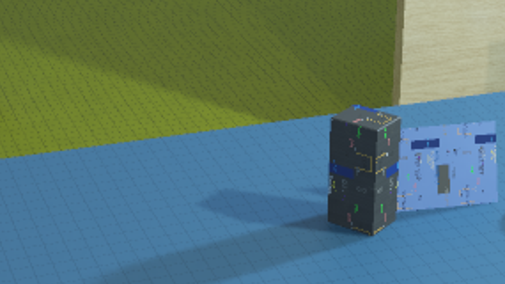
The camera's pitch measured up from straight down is 66°.
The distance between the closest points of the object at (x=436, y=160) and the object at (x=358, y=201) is 0.010 meters.
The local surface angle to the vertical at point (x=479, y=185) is 17°.
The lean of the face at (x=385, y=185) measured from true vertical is 0°.
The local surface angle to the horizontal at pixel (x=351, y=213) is 90°.
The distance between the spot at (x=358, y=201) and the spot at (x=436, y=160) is 0.086 meters.
